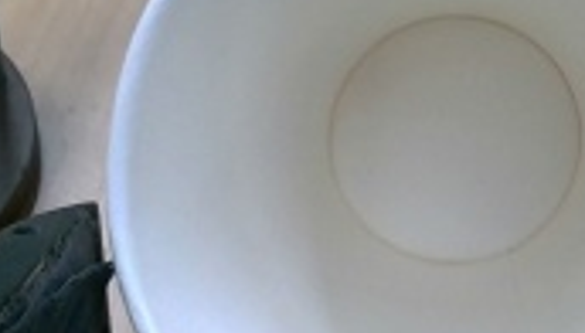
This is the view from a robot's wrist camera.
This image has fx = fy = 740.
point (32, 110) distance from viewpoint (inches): 9.4
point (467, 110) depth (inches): 4.8
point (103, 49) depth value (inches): 10.7
